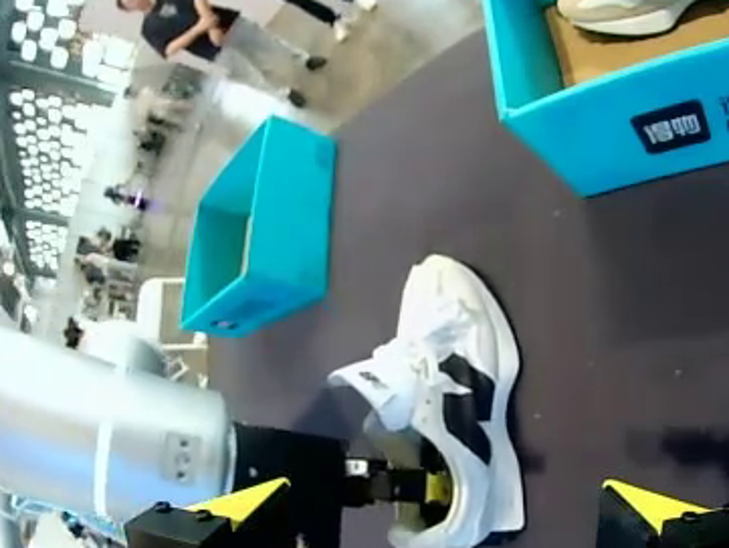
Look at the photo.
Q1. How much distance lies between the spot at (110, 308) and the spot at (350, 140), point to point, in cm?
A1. 642.0 cm

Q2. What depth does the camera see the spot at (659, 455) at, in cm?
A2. 24.7 cm

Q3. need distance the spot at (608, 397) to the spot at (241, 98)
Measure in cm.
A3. 496.3 cm

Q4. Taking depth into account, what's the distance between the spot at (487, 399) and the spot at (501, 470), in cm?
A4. 6.5 cm

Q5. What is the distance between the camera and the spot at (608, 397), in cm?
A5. 29.5 cm

